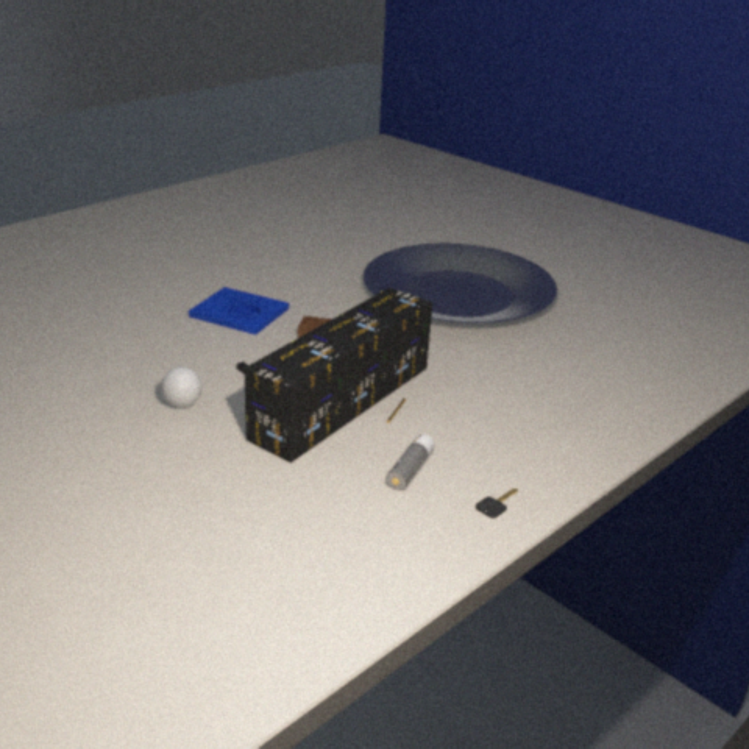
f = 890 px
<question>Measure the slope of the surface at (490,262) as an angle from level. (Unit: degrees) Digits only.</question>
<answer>21</answer>
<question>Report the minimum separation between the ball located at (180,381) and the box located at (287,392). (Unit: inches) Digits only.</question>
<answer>3.0</answer>
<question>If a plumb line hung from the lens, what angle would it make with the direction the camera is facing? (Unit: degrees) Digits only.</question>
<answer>60</answer>
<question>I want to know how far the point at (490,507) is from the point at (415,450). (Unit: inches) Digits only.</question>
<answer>3.6</answer>
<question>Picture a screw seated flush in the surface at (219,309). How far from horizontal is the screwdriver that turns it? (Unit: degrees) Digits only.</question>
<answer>89</answer>
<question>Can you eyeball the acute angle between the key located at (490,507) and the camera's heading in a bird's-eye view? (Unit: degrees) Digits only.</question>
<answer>42</answer>
